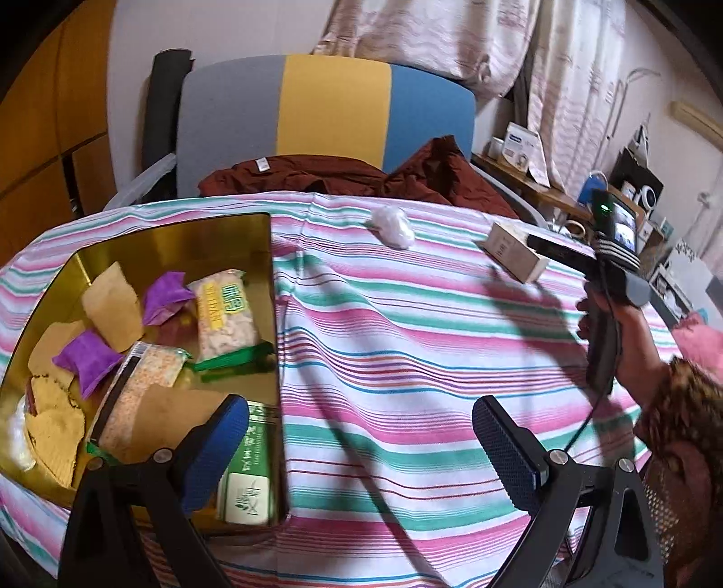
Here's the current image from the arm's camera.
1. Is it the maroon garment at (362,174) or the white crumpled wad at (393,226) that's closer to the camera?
the white crumpled wad
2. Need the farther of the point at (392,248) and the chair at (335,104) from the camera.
the chair at (335,104)
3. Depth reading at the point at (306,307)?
24 cm
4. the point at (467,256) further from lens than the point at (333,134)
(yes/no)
no
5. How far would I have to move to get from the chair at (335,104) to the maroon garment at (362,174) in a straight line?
27 cm
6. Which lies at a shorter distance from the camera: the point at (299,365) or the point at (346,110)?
the point at (299,365)
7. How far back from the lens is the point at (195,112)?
63 cm
